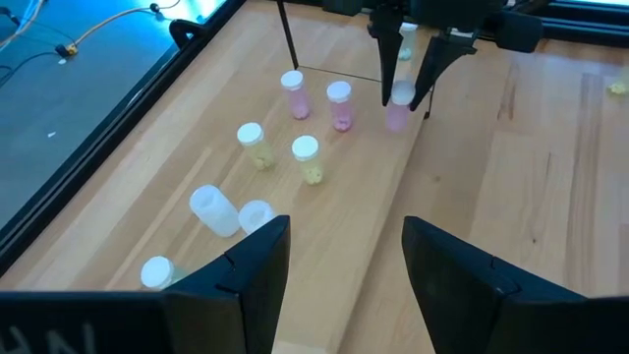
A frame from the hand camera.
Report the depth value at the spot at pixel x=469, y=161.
40.5 centimetres.
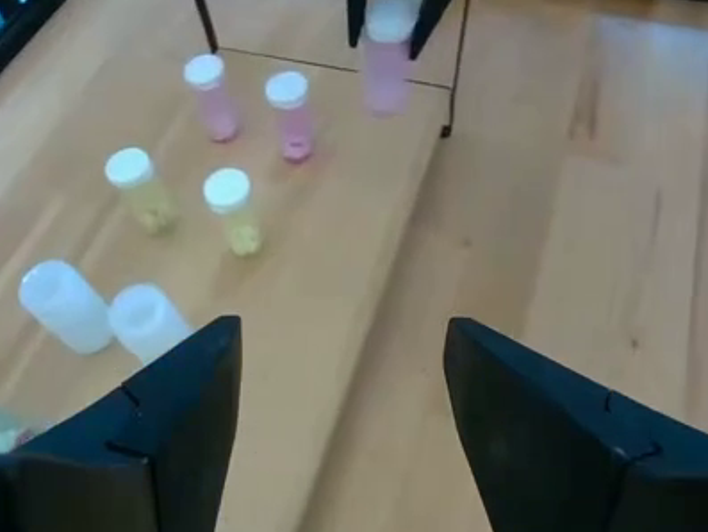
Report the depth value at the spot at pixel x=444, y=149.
46.5 centimetres.
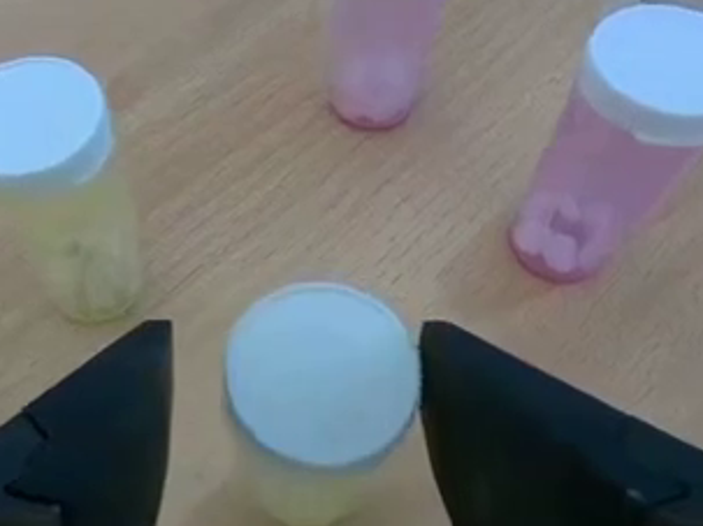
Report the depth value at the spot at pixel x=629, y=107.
13.4 centimetres.
